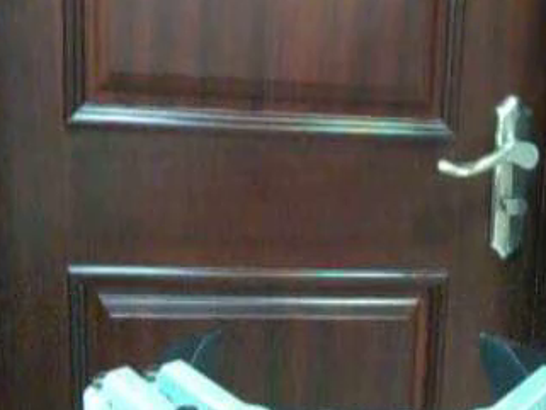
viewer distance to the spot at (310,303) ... 0.66 m
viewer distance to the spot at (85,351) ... 0.66 m
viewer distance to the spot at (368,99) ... 0.62 m
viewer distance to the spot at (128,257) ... 0.65 m
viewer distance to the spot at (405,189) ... 0.64 m
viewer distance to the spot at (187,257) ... 0.65 m
